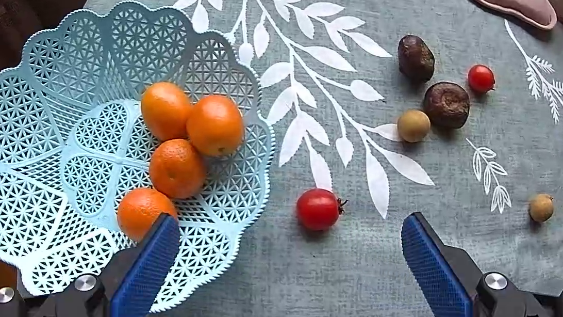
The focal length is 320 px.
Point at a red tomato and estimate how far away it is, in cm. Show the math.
Pixel: (318, 207)
Endpoints: (304, 227), (330, 191)
Size in the image = sqrt((330 - 304)**2 + (227 - 191)**2) = 44 px
Physical size ~ 2.9 cm
Depth = focal length * physical size / size in the image = 320 * 2.9 / 44 = 21.1 cm
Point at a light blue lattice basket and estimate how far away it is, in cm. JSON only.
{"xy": [63, 142], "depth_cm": 20.9}
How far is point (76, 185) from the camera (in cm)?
19.9
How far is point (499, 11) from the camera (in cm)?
30.9
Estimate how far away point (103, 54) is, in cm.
22.0
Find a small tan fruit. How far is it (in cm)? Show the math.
Pixel: (413, 123)
Endpoints: (413, 109), (413, 142)
Size in the image = 142 - 109 = 33 px
Physical size ~ 2.6 cm
Depth = focal length * physical size / size in the image = 320 * 2.6 / 33 = 25.2 cm
